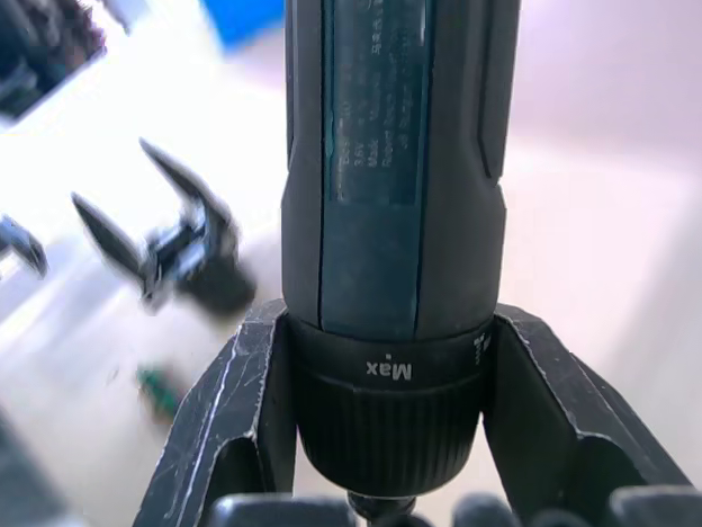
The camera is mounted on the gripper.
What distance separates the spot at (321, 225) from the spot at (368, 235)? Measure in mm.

8 millimetres

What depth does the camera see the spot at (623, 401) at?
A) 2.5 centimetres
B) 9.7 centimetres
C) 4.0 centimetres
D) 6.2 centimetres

D

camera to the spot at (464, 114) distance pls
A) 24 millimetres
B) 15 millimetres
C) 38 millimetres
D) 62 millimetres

D

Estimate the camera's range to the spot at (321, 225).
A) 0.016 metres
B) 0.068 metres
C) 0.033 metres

B

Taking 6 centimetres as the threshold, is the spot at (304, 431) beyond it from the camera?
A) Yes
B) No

A

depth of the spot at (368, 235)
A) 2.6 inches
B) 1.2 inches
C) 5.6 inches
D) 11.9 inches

A

